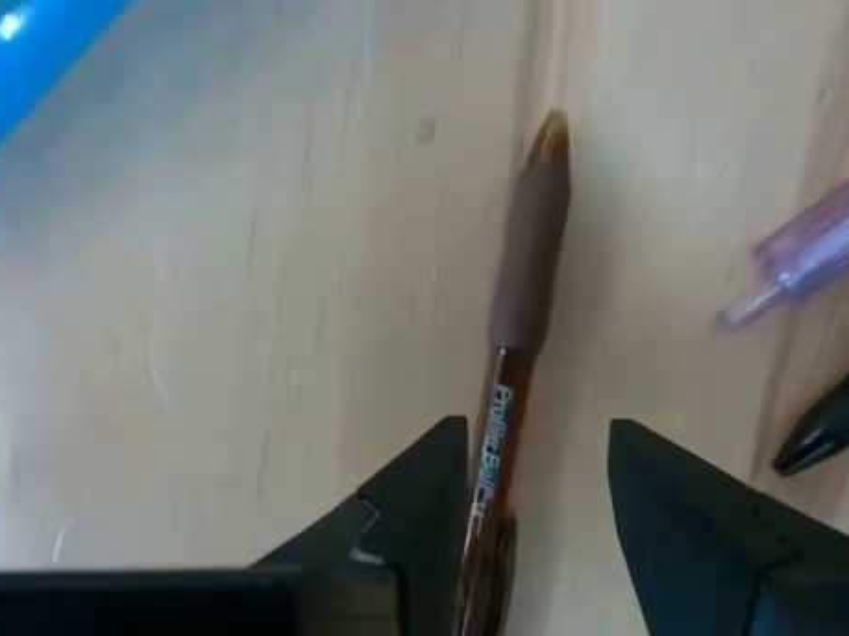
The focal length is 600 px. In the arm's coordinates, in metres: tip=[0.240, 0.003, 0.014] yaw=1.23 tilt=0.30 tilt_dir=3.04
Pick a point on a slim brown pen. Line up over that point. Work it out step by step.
Slim brown pen: pixel (516, 317)
Spot straight below the gripper: (538, 423)
Error right in the picture ≈ -0.004 m
Error up in the picture ≈ 0.023 m
Picture right, in the arm's axes = (cos(yaw), sin(yaw)) = (cos(1.23), sin(1.23)) = (0.334, 0.942)
Picture up, in the arm's axes = (-sin(yaw), cos(yaw)) = (-0.942, 0.334)
Move = error right × picture right + error up × picture up = -0.004 × (0.334, 0.942) + 0.023 × (-0.942, 0.334) = (-0.023, 0.004) m
Goal = tip + move = (0.240, 0.003) + (-0.023, 0.004) = (0.217, 0.007) m
Length of the move = √((-0.023)² + 0.004²) = 0.023 m
Lined up to begin with (within 0.02 m)? 0.023 ≥ 0.02, so no
